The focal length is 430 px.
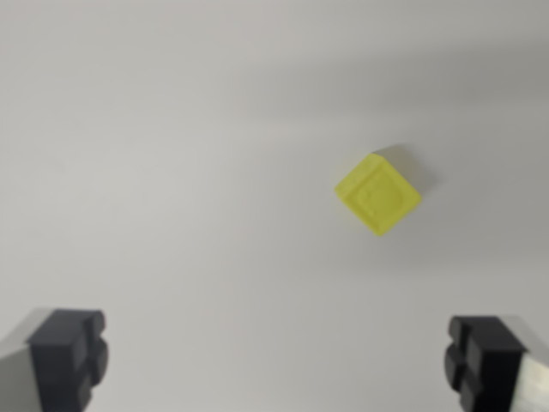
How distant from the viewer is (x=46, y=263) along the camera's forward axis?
0.467 m

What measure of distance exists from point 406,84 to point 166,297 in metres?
0.333

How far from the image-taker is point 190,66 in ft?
1.394

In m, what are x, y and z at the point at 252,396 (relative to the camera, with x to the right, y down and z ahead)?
(-0.033, 0.215, 0.497)

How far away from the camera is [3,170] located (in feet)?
1.468

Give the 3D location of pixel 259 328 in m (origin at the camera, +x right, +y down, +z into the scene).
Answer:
(-0.025, 0.133, 0.480)

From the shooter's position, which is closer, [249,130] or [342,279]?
[249,130]

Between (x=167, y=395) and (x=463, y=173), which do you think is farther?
(x=167, y=395)

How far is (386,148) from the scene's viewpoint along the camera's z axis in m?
0.439

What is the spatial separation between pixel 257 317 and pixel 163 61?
0.282m

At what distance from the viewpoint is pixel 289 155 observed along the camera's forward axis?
1.448ft

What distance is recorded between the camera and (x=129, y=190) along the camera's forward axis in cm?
45.1

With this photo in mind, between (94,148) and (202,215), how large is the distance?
12.7 centimetres

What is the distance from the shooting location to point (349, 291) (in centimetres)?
47.0

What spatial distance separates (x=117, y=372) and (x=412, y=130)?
0.414 metres

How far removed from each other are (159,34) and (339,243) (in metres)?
0.274

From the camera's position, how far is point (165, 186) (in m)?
0.449

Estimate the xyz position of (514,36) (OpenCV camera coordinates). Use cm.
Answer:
(22.2, -16.3, 41.7)

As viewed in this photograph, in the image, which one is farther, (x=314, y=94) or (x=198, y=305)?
(x=198, y=305)

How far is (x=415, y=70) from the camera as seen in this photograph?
1.390 ft

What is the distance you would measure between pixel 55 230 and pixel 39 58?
17.2 centimetres
